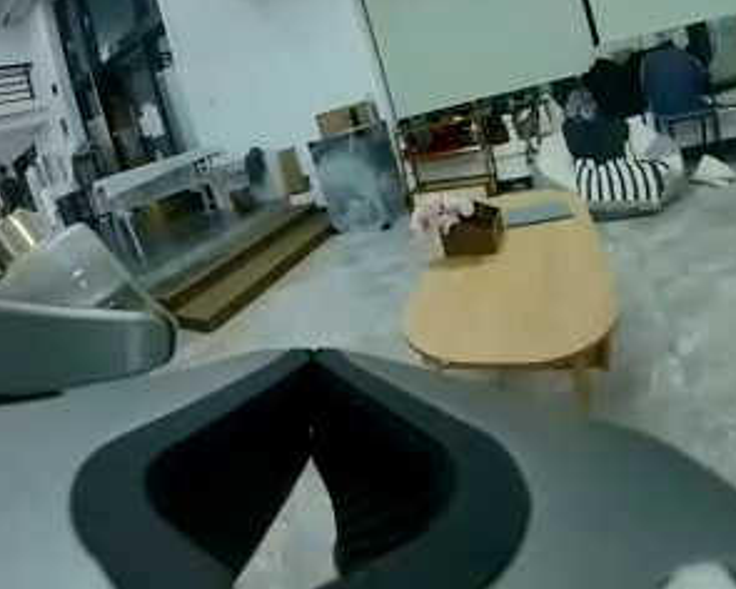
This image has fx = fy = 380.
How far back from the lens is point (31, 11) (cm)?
388.5 cm
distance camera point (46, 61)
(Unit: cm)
429.9 cm
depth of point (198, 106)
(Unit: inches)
133.1 in
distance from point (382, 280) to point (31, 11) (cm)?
801.2 cm
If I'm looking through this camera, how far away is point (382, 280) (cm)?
205.6 cm
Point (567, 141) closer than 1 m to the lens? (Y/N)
N
